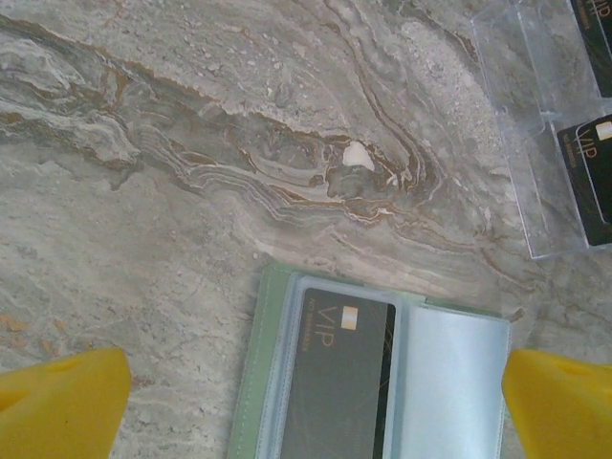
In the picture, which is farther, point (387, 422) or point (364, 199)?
point (364, 199)

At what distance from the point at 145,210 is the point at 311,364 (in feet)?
0.363

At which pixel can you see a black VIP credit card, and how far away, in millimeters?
[339, 379], 193 millimeters

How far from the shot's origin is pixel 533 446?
3.23 inches

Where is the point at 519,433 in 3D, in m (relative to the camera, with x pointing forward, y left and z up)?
(0.088, -0.049, -0.048)

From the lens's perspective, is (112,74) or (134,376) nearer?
(134,376)

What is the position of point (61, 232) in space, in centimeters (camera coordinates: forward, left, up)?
(16.2, 10.8, -0.1)

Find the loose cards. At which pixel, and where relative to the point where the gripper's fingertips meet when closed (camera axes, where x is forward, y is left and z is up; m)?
(594, 186), offset (0.160, -0.192, 0.064)

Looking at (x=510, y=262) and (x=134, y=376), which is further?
(x=510, y=262)

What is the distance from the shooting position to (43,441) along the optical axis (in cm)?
6.6

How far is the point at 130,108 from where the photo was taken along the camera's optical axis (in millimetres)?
185

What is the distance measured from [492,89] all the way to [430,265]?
0.161 metres

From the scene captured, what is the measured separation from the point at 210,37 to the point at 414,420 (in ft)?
0.786

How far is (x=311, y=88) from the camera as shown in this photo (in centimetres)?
22.8

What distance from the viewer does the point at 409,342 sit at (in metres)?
0.212

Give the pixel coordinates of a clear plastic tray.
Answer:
(520, 124)

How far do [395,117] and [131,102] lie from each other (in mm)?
159

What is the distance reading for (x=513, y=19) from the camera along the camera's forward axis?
1.065 ft

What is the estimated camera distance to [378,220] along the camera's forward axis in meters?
0.225

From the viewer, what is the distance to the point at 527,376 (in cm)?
8.3
